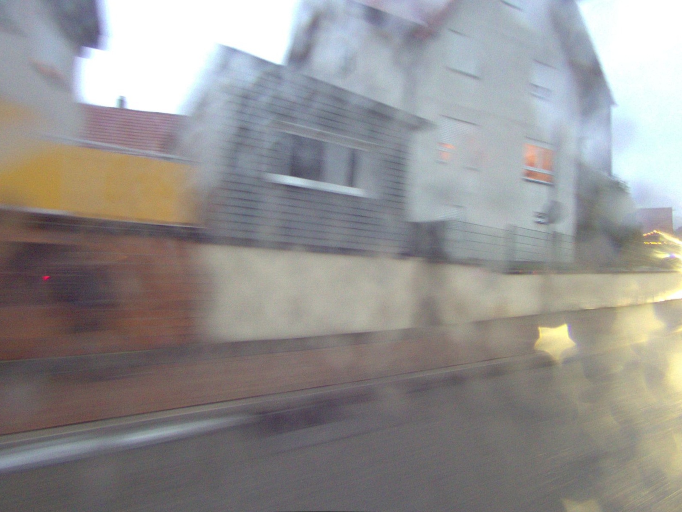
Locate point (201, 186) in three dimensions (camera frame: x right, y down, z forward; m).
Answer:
(-2.64, -1.27, 7.86)

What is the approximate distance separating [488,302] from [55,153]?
8957mm

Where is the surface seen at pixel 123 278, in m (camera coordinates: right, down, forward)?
(-2.35, 0.24, 4.43)

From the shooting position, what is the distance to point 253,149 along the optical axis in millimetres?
6764

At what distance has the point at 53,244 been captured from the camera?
5370 millimetres

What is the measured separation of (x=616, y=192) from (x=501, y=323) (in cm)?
1349

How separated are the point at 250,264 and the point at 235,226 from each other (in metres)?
0.62

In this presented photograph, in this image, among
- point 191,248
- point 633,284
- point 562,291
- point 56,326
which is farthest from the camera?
point 633,284

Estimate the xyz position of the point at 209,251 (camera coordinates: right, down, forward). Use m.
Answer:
(-2.01, -0.07, 6.35)

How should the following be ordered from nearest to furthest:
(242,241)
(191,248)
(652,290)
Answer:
(191,248)
(242,241)
(652,290)

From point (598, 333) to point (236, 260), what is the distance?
7012mm

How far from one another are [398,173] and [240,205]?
3.29 meters

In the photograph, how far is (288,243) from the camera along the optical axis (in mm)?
7066

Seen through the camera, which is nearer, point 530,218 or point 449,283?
point 449,283

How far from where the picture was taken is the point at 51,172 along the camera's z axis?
5.39m

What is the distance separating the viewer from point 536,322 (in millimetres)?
9427

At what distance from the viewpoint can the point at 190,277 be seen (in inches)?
243

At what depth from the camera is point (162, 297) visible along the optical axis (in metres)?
5.95

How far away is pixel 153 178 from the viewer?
6056 millimetres

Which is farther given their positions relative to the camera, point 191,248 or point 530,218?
point 530,218

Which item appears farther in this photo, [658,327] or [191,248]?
[658,327]

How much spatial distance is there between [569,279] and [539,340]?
19.8ft

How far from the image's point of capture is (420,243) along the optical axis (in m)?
10.4
